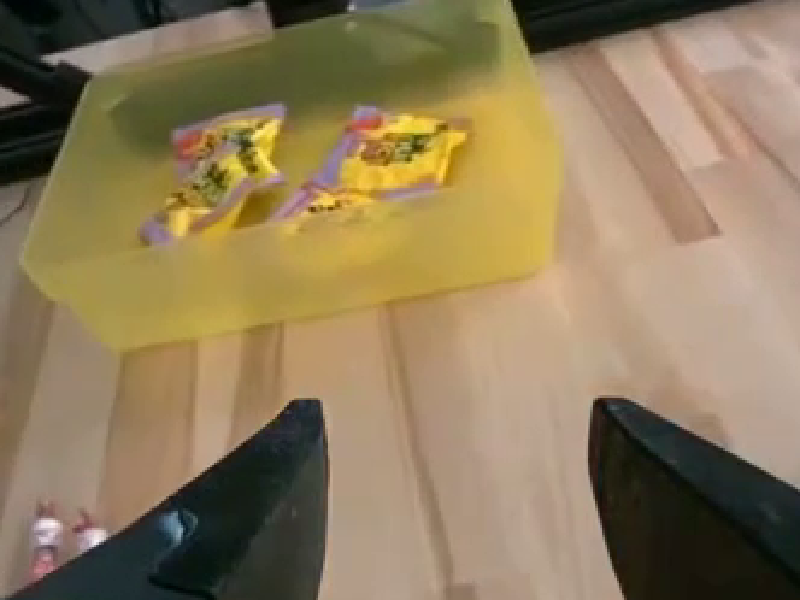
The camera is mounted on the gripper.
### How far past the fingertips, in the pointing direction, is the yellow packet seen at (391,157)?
Approx. 35.3 cm.

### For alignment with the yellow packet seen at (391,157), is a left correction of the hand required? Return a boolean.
True

